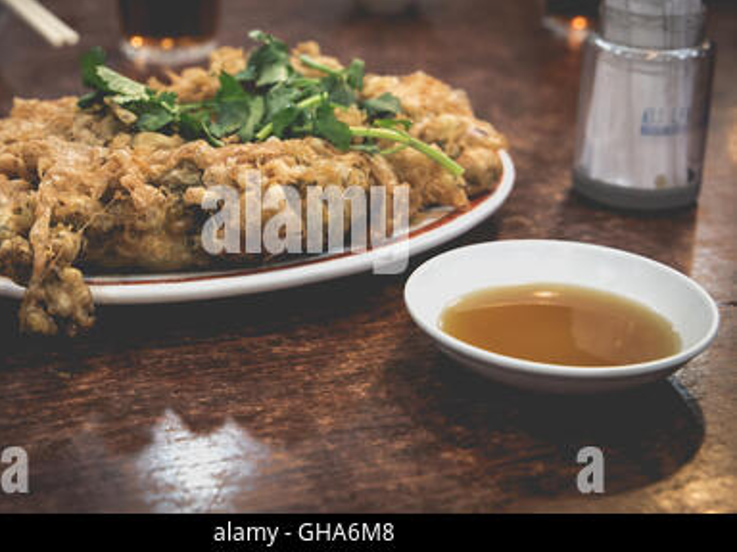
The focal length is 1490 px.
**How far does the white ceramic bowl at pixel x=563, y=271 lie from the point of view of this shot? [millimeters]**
540

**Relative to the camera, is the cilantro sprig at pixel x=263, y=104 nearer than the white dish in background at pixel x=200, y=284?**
Nope.

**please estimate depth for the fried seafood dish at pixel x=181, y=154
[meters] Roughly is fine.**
0.54

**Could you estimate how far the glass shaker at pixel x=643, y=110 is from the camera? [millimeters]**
619

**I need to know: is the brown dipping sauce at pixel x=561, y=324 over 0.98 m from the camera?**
Nope.

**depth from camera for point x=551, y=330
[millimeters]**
506

